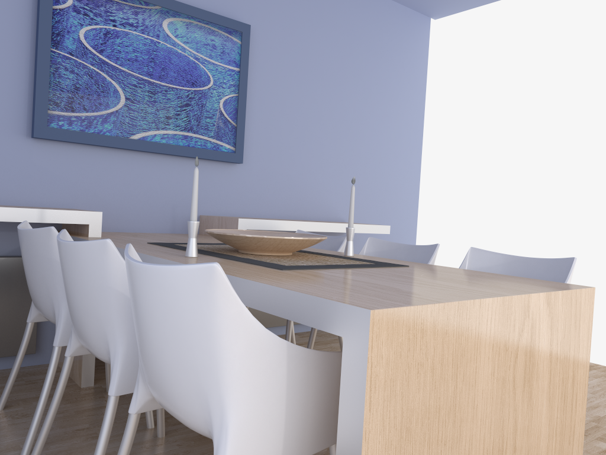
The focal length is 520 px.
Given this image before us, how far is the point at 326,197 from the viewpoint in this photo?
158 inches

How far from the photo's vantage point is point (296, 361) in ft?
3.56

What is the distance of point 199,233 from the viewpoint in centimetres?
335

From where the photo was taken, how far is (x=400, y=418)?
1.06 metres

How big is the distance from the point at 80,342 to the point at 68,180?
146cm

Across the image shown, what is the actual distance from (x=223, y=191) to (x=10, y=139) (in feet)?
4.13

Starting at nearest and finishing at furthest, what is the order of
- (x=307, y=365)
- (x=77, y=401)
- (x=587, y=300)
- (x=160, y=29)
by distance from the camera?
(x=307, y=365) → (x=587, y=300) → (x=77, y=401) → (x=160, y=29)

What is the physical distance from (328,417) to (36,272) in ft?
4.31

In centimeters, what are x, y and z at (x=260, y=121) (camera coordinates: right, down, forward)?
(-29, -73, 360)

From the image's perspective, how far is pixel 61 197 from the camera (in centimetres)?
282

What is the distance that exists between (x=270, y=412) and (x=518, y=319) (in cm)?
69

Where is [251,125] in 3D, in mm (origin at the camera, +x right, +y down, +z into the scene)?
(-351, -692, 3555)

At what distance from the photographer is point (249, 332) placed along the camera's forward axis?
1.01 m

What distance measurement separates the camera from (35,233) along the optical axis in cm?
189

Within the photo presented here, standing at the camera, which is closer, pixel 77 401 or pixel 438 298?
pixel 438 298

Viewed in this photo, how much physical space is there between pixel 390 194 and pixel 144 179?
2.18 m

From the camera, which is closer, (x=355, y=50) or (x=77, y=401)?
(x=77, y=401)

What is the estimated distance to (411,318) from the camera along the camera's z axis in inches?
41.8

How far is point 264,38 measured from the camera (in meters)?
3.58

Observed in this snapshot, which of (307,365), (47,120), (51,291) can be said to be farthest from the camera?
(47,120)

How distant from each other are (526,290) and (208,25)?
2576 mm

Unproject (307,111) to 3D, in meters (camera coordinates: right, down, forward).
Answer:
(0.03, -0.85, 3.86)

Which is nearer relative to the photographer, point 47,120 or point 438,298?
point 438,298
